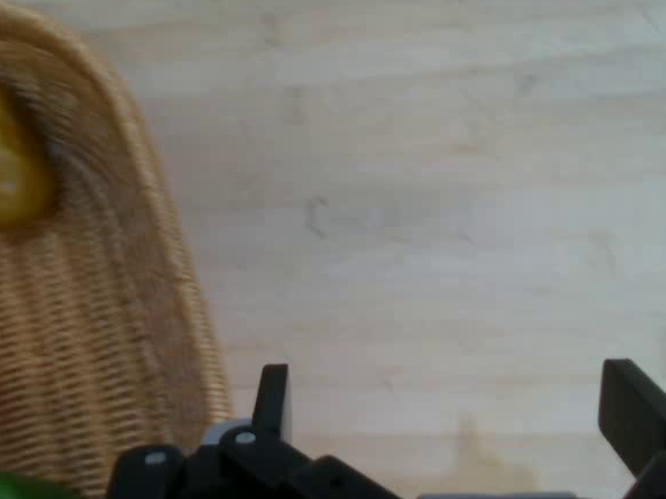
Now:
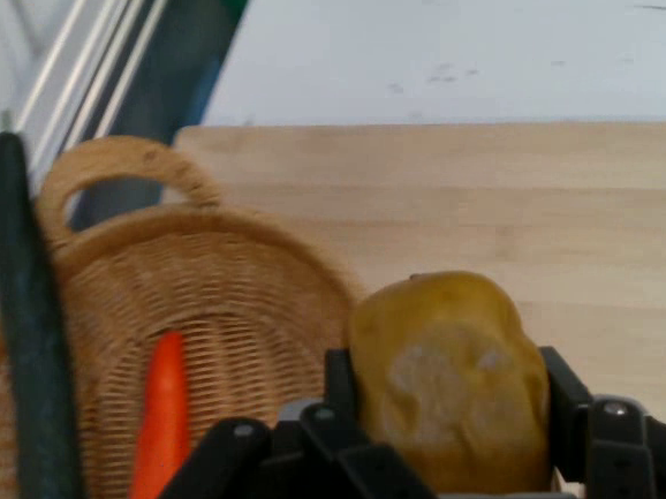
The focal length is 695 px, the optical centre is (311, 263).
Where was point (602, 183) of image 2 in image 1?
out of view
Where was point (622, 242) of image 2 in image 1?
[390, 21]
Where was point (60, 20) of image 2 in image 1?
out of view
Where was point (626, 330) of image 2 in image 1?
[397, 103]
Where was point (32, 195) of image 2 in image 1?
out of view
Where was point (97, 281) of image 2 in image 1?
out of view
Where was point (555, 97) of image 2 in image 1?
out of view
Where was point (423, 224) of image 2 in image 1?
[196, 27]
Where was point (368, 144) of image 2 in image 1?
out of view
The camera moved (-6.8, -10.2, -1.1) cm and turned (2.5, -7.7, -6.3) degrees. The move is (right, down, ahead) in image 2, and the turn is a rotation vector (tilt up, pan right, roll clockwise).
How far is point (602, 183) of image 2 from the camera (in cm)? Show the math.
Match in image 1: out of view, so can't triangulate
Depth by eye ≈ 42.7 cm
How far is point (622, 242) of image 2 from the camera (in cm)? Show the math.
Match in image 1: (390, 21)
Lens distortion: small
Without the rotation = (390, 21) rotated by (-2.5, 7.7, 6.3) degrees = (510, 64)
Disparity in y = 64 - 242 = -178 px
Pixels from centre = 64 - 263 = -199 px
Depth = (focal length * move down - pixels from centre * move ahead) / disparity = (695 * (-10.2) - (-199) * (-1.1)) / (-178) = (-7089 - 218.9) / (-178) = -7307.9 / (-178) = 41.1 cm
